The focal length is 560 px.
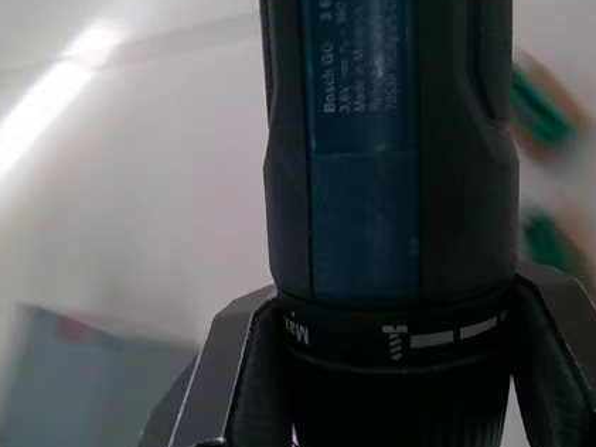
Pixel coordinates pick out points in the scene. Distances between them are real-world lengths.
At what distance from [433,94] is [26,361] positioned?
0.804 ft

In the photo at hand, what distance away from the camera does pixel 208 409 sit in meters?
0.064

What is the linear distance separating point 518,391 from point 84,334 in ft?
0.658

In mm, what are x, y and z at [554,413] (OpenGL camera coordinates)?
(32, -24, -64)

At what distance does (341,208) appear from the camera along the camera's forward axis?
0.070 m

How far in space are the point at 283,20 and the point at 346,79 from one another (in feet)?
0.038

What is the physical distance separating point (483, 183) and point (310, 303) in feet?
0.091

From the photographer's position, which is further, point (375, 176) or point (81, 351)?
point (81, 351)

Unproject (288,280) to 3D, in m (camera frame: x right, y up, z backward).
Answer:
(-0.001, -0.008, -0.078)

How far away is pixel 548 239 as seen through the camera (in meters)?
0.179

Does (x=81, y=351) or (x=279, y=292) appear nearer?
(x=279, y=292)

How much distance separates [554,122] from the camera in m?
0.187

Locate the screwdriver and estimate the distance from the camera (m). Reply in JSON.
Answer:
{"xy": [387, 128], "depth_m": 0.066}

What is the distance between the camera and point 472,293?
70 millimetres

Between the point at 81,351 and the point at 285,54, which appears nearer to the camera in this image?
the point at 285,54

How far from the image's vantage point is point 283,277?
79mm

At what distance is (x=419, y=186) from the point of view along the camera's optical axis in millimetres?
67

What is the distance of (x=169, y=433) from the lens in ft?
0.208
